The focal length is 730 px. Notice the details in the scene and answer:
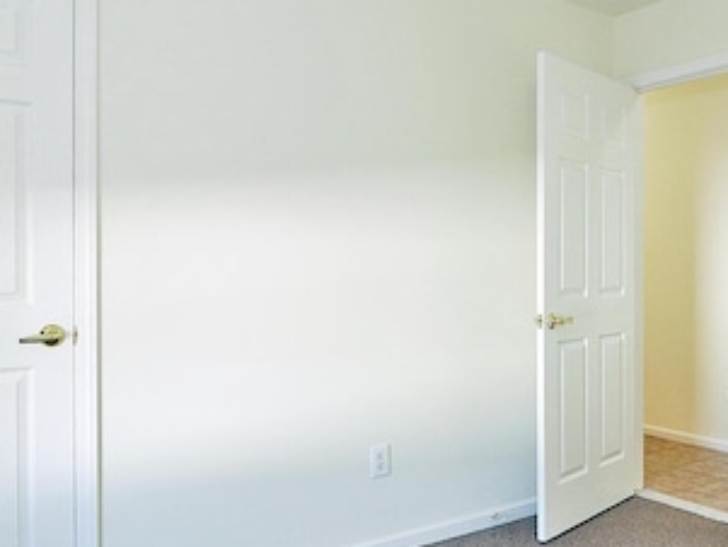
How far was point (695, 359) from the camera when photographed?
14.7 feet

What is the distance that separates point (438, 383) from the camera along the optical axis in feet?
10.1

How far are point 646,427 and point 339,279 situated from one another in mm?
3043

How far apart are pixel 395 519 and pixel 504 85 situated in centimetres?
194

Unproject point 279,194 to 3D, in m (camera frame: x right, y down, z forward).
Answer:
(-0.28, -0.28, 2.75)

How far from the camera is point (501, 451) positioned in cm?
323

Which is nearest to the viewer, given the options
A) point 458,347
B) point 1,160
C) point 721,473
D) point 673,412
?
point 1,160

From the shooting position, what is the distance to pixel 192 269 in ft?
8.57

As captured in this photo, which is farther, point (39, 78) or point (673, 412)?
point (673, 412)

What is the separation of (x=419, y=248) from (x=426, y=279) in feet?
0.44

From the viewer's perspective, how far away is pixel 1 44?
2.41m

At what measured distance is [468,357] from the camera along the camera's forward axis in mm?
3138

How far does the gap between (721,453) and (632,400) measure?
130cm

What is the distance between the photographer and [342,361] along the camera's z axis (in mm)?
2854

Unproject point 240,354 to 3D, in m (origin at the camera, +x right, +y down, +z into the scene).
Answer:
(-0.41, 0.29, 2.68)

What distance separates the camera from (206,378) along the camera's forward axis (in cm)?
262

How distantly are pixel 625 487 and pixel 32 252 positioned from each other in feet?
8.81

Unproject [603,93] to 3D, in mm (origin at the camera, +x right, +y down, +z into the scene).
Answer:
(1118, -837, 3268)

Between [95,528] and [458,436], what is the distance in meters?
1.40

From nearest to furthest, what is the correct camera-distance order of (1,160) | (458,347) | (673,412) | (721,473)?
(1,160)
(458,347)
(721,473)
(673,412)

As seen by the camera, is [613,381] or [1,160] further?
[613,381]

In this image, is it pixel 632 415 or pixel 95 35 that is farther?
pixel 632 415

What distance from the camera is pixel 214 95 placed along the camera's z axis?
2.65 metres
